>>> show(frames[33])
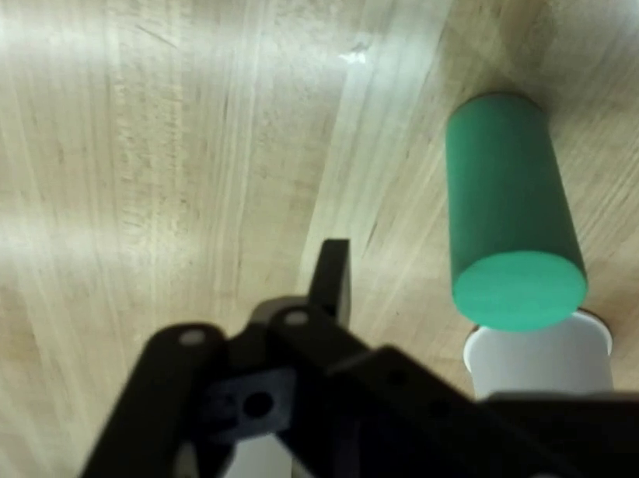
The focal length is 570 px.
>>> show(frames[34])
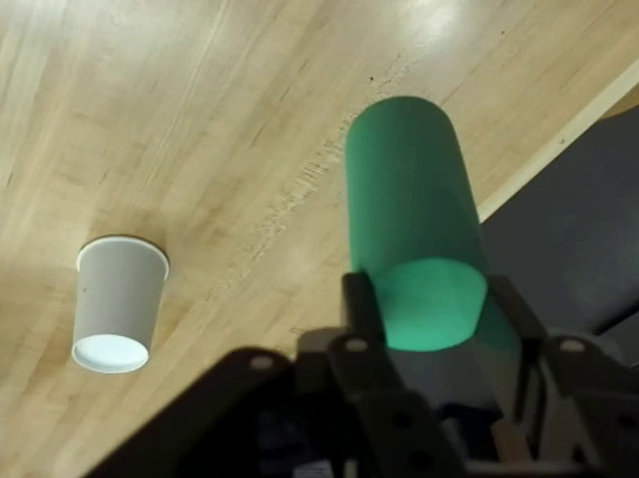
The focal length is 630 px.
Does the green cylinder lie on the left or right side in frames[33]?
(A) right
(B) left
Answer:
(A)
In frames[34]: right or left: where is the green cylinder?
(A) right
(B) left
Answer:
(A)
